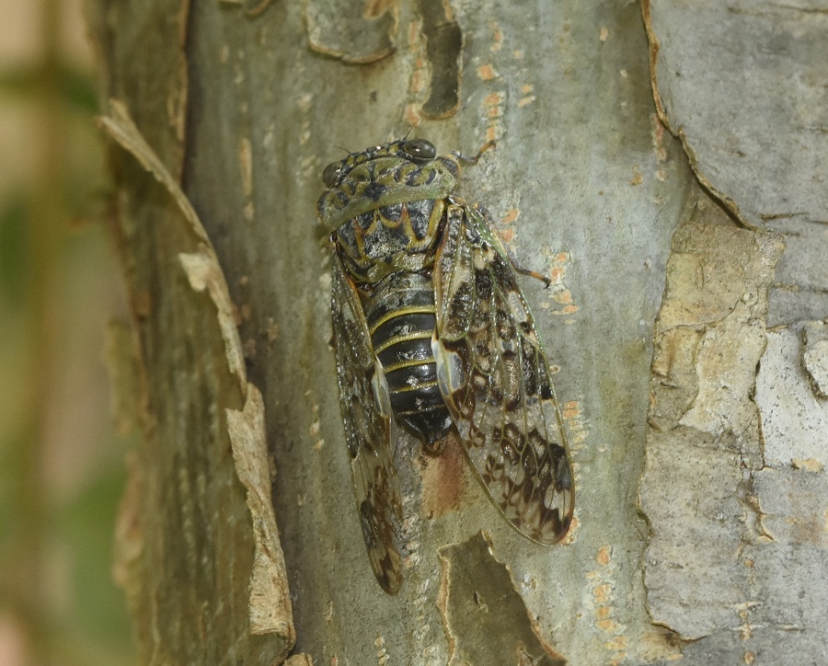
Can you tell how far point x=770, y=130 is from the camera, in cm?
10.5 cm

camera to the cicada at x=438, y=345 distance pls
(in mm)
113 mm

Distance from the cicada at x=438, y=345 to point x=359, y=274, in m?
0.010 m

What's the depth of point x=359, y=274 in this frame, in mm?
116 mm

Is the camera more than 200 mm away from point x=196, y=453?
nope

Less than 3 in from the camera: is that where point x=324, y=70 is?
nope

